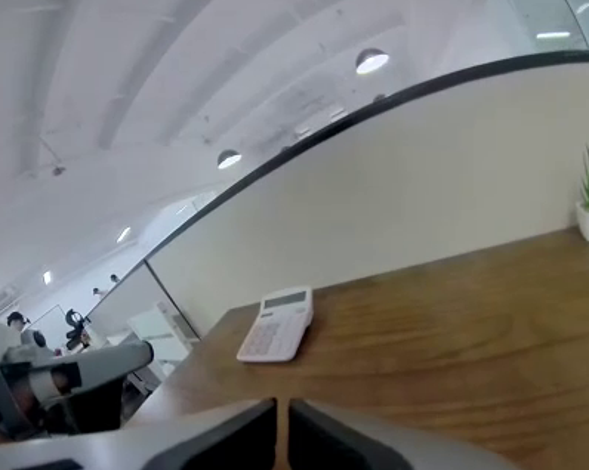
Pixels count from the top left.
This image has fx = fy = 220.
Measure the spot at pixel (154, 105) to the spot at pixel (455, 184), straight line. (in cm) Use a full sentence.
In the real scene, the spot at pixel (154, 105) and the spot at pixel (455, 184) are separated by 442.3 centimeters, point to point.
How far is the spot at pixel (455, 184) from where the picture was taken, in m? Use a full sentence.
The estimated depth of the spot at pixel (455, 184) from the camera is 0.308 meters.
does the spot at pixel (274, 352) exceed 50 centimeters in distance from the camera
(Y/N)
N
